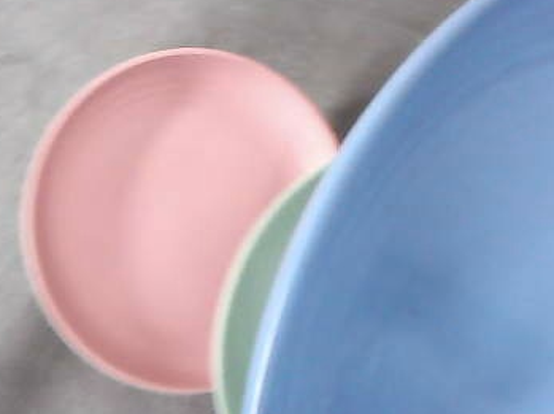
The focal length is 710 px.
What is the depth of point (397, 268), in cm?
14.4
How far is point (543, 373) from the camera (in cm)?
16.6
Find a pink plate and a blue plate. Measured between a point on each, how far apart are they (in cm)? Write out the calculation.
Pink plate: at (161, 162), depth ≈ 43.2 cm
Blue plate: at (496, 352), depth ≈ 16.1 cm
Difference in the image plane ≈ 13.7 cm
Depth difference = 43.2 − 16.1 = 27.1 cm
Total distance = √(difference in the image plane² + depth difference²) = √(13.7² + 27.1²) = 30.4 cm
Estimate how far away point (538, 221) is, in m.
0.155
